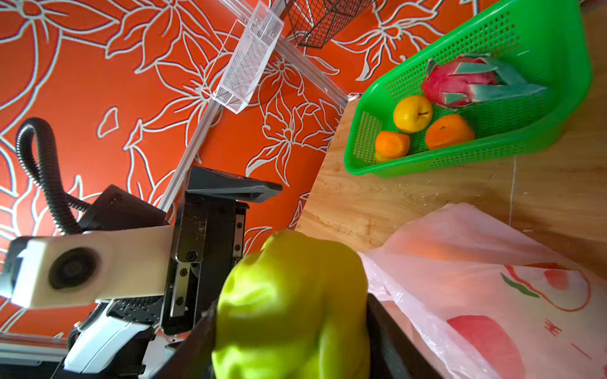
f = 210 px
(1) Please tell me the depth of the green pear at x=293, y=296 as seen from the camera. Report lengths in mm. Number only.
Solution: 71
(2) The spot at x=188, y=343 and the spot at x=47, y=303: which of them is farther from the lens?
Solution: spot at x=47, y=303
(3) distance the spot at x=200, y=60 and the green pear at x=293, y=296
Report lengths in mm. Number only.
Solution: 762
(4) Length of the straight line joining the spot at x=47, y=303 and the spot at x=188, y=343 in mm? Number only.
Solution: 102
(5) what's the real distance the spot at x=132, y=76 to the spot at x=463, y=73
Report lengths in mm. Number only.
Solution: 778
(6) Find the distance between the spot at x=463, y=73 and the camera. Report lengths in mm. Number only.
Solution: 371
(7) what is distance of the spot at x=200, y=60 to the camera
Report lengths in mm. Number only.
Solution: 656
